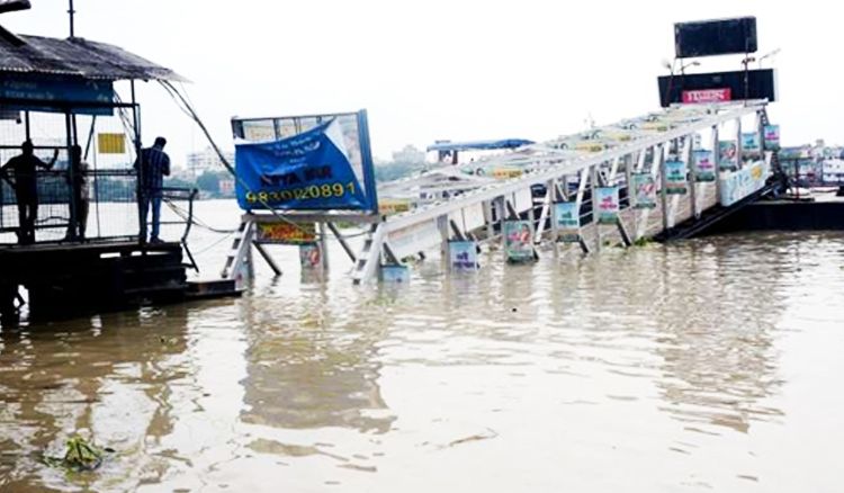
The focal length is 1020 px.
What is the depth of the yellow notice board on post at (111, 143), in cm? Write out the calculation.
Edge pixels: (96, 143), (125, 143)
Real span: about 38.3 cm
Span in pixels = 125 - 96 = 29 px
Depth = focal length * real span / span in pixels = 1020 * 38.3 / 29 = 1347.1 cm
